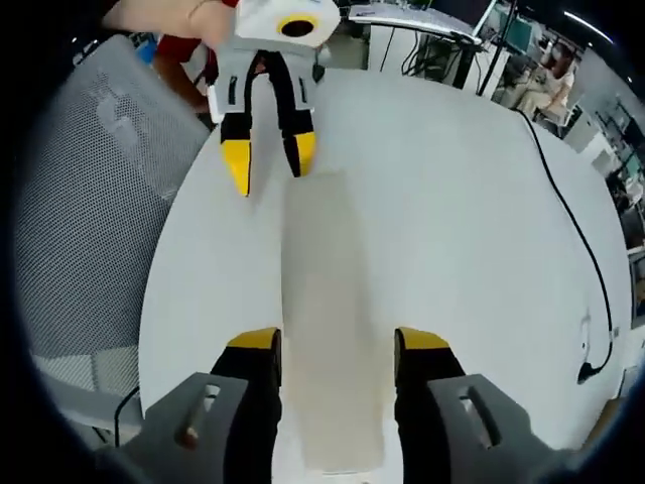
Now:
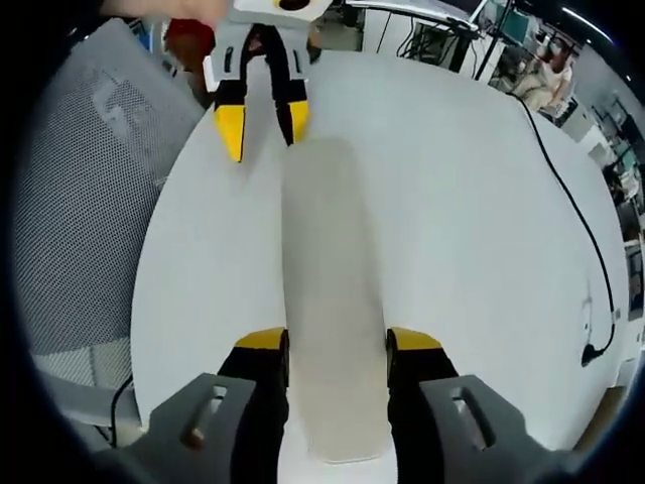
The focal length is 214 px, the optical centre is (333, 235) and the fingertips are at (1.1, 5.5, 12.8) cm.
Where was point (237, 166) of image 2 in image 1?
[244, 199]
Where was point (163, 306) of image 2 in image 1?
[172, 317]
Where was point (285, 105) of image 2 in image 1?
[291, 137]
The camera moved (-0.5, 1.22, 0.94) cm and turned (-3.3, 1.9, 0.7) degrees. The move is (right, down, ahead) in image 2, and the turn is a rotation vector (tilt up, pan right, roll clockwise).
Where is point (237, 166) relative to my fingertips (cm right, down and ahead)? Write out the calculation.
In image 1: (244, 199)
Lens distortion: too large to triangulate
Depth ≈ 18.8 cm
Right of the camera ≈ -9.5 cm
Down from the camera ≈ -6.8 cm
From the fingertips = (right, down, depth) − fingertips = (-9.5, -6.8, 18.8) − (1.1, 5.5, 12.8) = (-10.6, -12.3, 6.0) cm
Between the fingers? no
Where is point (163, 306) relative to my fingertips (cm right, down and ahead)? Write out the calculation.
In image 1: (172, 317)
Lens distortion: too large to triangulate
Depth ≈ 13.9 cm
Right of the camera ≈ -15.3 cm
Down from the camera ≈ 6.3 cm
From the fingertips = (right, down, depth) − fingertips = (-15.3, 6.3, 13.9) − (1.1, 5.5, 12.8) = (-16.4, 0.8, 1.1) cm
Between the fingers? no
